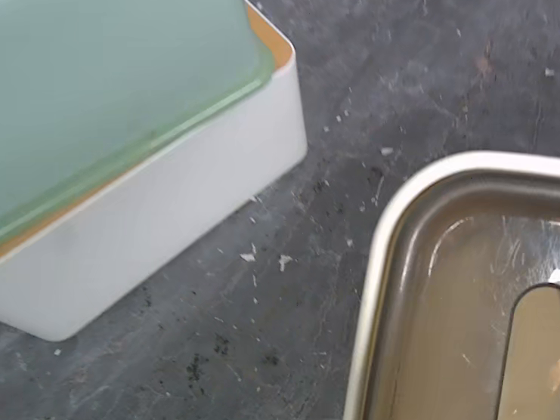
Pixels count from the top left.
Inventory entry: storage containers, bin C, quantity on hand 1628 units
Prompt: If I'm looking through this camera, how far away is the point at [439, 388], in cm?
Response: 16

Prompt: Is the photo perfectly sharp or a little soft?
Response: A little soft

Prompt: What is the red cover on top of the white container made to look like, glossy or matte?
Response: The cover is green, not red

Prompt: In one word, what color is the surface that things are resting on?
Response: Gray

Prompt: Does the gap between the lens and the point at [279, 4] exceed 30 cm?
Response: Yes

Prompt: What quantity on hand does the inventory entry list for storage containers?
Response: 1628 units

